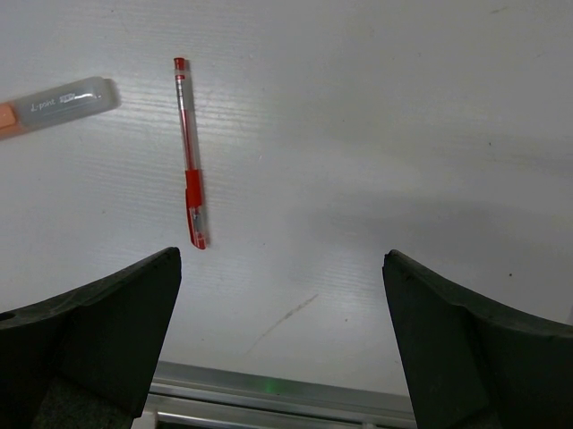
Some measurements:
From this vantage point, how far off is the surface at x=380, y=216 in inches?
11.1
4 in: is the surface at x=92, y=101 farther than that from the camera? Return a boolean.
True
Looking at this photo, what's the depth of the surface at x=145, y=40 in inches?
10.4
